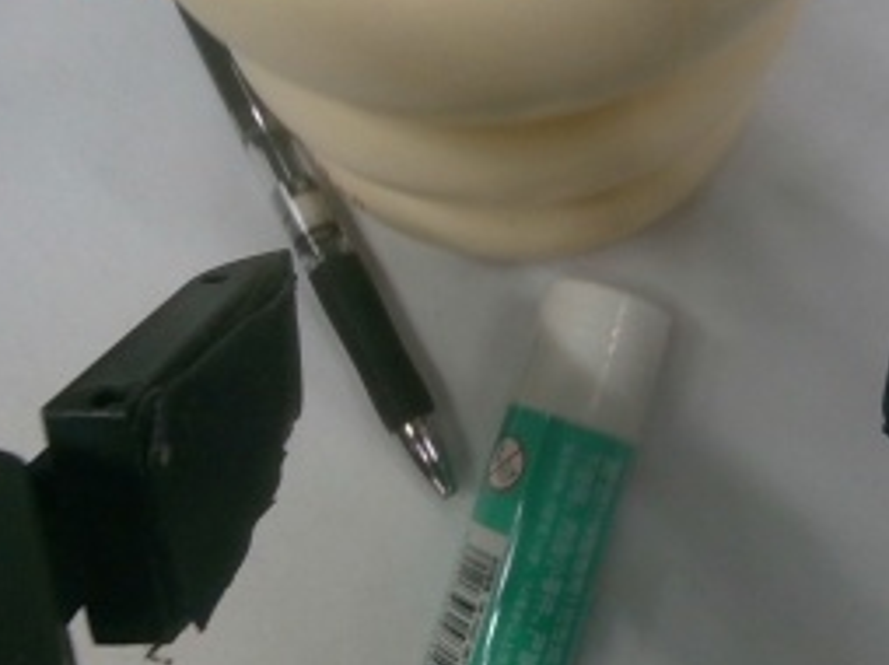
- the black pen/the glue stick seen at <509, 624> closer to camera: the glue stick
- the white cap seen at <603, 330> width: 2 cm
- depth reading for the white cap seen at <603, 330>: 14 cm
